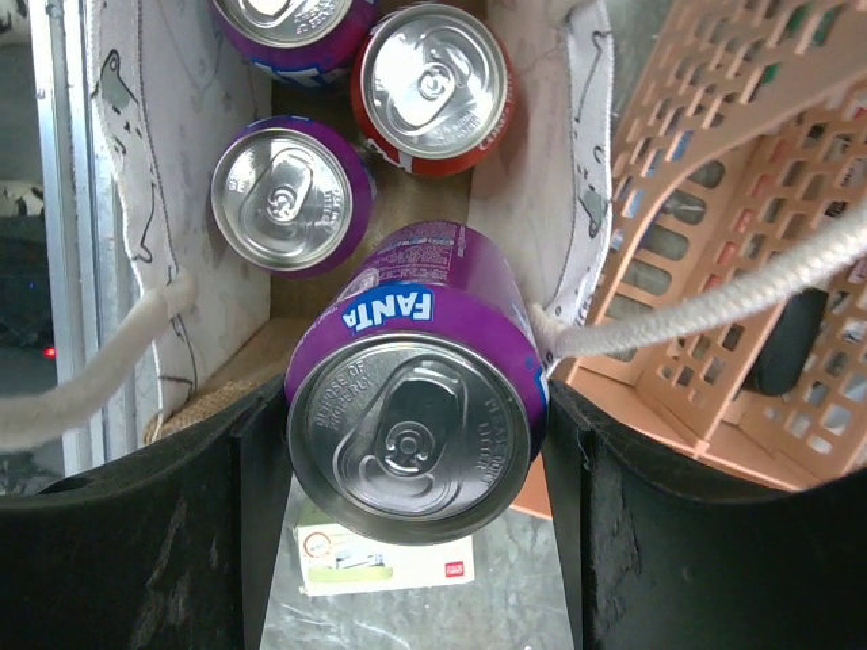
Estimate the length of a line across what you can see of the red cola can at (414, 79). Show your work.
True span ≈ 6.2 cm
Opposite edges: (359, 52), (507, 126)
Apparent span = sqrt((507 - 359)^2 + (126 - 52)^2) = 165 px
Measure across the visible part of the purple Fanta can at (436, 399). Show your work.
True span ≈ 5.8 cm
Opposite edges: (328, 309), (526, 474)
Apparent span = sqrt((526 - 328)^2 + (474 - 309)^2) = 258 px
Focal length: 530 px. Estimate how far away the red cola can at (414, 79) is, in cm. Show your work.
Depth = focal length * true span / apparent span = 530 * 6.2 / 165 = 19.9 cm
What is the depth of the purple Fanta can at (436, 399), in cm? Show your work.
Depth = focal length * true span / apparent span = 530 * 5.8 / 258 = 11.9 cm
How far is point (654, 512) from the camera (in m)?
0.072
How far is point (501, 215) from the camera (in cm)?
27.5
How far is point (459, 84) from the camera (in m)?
0.197
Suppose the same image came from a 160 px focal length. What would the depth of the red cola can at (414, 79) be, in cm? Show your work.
Depth = focal length * true span / apparent span = 160 * 6.2 / 165 = 6.0 cm
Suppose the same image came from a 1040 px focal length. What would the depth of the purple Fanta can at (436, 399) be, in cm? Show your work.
Depth = focal length * true span / apparent span = 1040 * 5.8 / 258 = 23.4 cm
